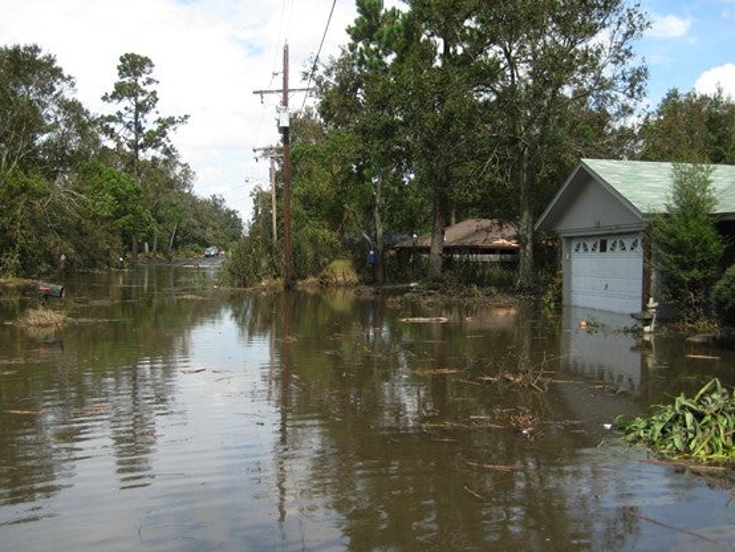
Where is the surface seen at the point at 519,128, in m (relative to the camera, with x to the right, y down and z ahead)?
(6.32, -6.15, 30.30)

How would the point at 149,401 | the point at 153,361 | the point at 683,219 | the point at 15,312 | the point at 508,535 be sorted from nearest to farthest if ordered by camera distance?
the point at 508,535 → the point at 149,401 → the point at 153,361 → the point at 683,219 → the point at 15,312

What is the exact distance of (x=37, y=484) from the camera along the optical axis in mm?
6528

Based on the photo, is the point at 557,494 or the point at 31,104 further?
the point at 31,104

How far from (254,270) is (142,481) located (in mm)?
31556

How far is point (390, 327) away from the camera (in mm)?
19862

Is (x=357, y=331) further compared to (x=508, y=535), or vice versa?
(x=357, y=331)

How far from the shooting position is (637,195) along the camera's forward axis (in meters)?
19.8

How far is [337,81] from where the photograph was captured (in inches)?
1555

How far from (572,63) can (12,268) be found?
3147 cm

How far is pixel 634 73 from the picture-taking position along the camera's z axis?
30229 mm

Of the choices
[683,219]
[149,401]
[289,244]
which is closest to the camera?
[149,401]

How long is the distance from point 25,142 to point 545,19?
3734 centimetres

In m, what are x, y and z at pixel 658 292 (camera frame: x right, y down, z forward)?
(7.75, 0.44, 19.39)

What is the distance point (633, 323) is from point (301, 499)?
1533 centimetres

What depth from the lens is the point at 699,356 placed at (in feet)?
44.8

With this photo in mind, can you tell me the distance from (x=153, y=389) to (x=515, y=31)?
23.0m

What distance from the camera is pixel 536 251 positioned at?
35562 mm

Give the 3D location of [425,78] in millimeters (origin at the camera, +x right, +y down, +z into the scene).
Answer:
(2293, -7833, 28946)

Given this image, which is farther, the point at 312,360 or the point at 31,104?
the point at 31,104

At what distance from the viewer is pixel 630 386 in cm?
1098

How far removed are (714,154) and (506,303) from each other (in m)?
27.2

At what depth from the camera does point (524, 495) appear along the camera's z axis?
611cm
